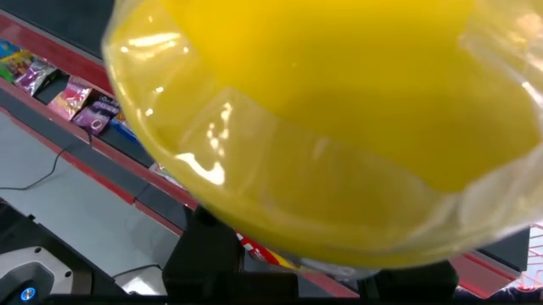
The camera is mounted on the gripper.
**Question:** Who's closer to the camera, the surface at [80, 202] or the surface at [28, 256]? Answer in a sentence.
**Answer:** For the surface at [80, 202] versus the surface at [28, 256], closer to the camera is the surface at [28, 256].

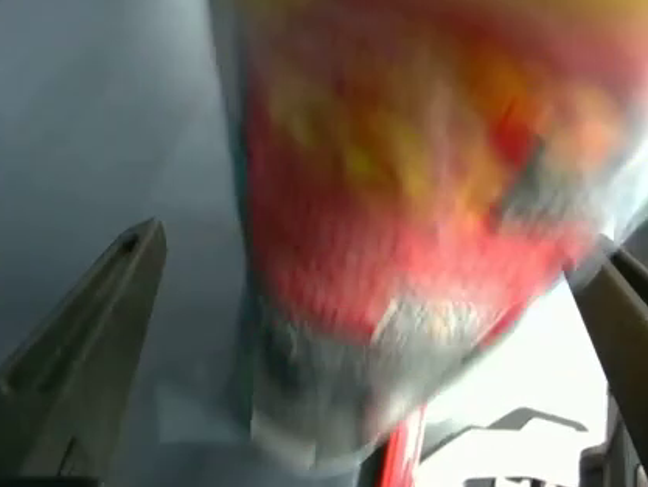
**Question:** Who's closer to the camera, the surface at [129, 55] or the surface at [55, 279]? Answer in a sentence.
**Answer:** For the surface at [129, 55] versus the surface at [55, 279], closer to the camera is the surface at [55, 279].

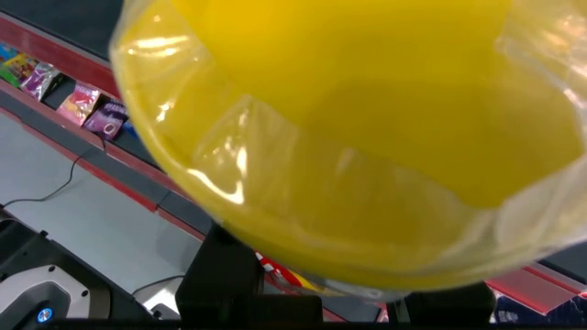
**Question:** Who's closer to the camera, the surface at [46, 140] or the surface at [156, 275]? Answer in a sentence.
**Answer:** For the surface at [46, 140] versus the surface at [156, 275], closer to the camera is the surface at [156, 275].

